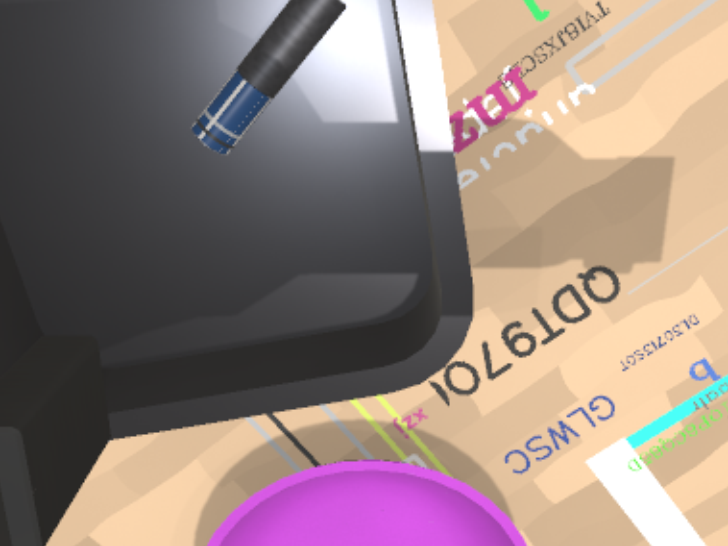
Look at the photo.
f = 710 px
* **the bowl near [365, 545] depth value:** 21.2 cm
* **the tray near [108, 170] depth value:** 17.3 cm
* **est. distance the tray near [108, 170] to the bowl near [365, 545]:** 12.8 cm
* **the surface at [335, 397]–the battery near [269, 64] distance:** 7.7 cm
* **point-to-point distance the surface at [450, 12]–the surface at [0, 106]:** 10.8 cm
* **point-to-point distance the surface at [565, 468]–the surface at [600, 341]:** 4.1 cm
* **estimated depth of the surface at [450, 12]:** 16.2 cm
* **distant one of the surface at [565, 468], the surface at [24, 129]:** the surface at [565, 468]
